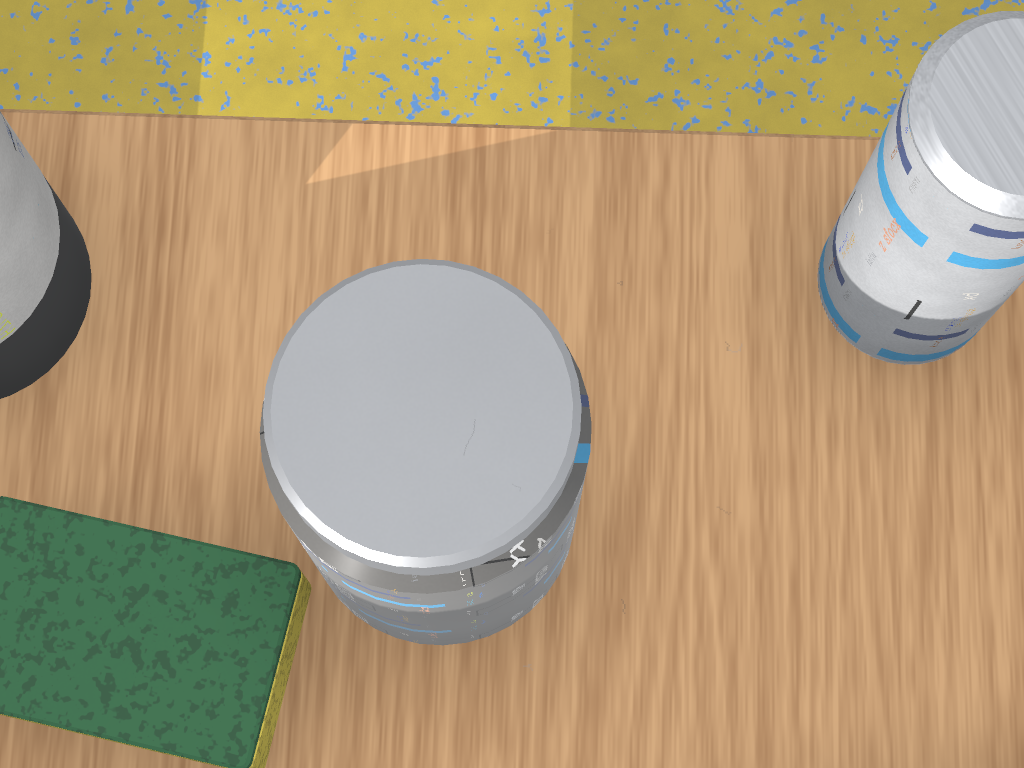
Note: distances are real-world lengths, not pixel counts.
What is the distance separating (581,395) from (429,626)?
0.09m

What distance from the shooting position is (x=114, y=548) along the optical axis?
0.48 meters

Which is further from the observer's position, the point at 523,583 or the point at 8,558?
the point at 8,558

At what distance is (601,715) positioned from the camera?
1.661 feet

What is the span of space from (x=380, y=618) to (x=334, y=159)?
0.513ft

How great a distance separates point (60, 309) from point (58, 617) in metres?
0.09

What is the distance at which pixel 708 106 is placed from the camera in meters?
1.27

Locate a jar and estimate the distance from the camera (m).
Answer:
(428, 447), 0.394 m

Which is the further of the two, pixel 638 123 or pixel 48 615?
pixel 638 123

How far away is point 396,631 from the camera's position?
48.9 centimetres

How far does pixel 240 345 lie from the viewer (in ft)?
1.75

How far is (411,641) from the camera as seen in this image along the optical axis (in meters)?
0.51

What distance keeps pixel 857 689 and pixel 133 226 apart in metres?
0.26

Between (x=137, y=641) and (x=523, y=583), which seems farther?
(x=137, y=641)

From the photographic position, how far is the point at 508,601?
17.95 inches

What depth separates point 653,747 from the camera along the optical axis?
50.4 centimetres

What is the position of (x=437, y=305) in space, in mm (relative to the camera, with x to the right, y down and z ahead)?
(-17, -18, 402)

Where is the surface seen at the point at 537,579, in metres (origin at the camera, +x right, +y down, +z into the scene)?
(0.007, 0.051, 0.458)
